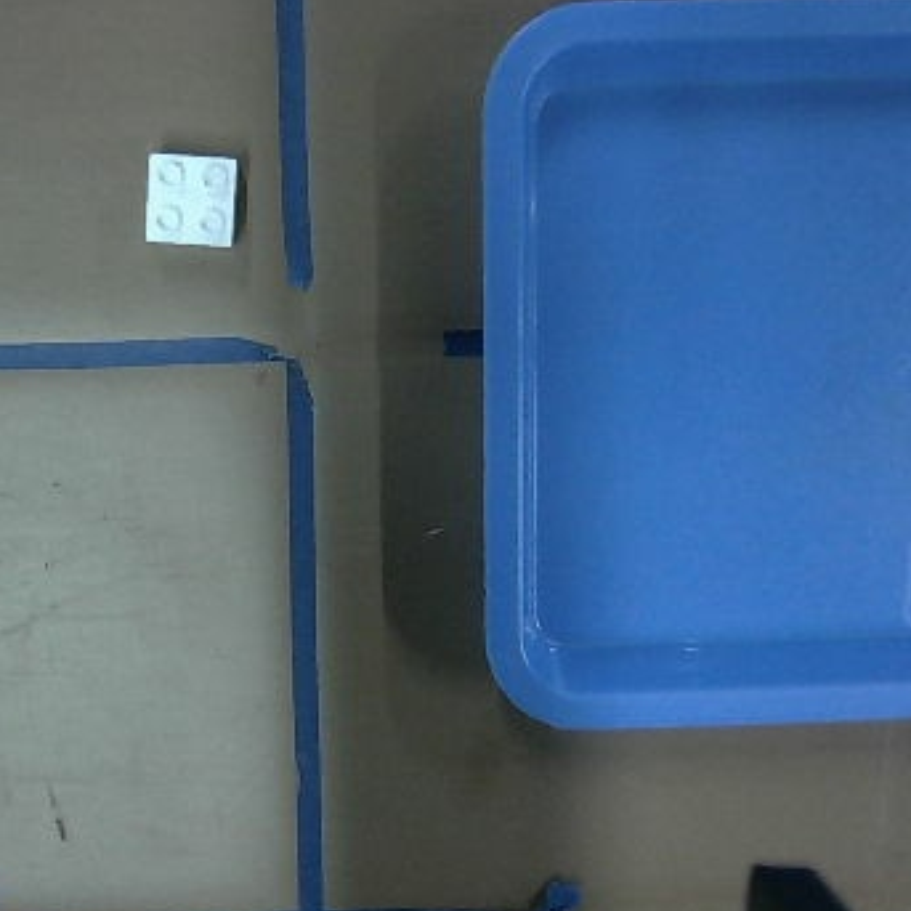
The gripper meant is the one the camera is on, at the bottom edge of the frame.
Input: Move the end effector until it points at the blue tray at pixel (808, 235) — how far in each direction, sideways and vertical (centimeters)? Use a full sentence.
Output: For a straight-on approach to the blue tray, shift the end effector 18.7 centimetres right and 10.0 centimetres up.
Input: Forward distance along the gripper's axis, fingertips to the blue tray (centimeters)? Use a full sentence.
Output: Looking down the gripper's axis, the fingertips are behind the blue tray by 32.5 centimetres.
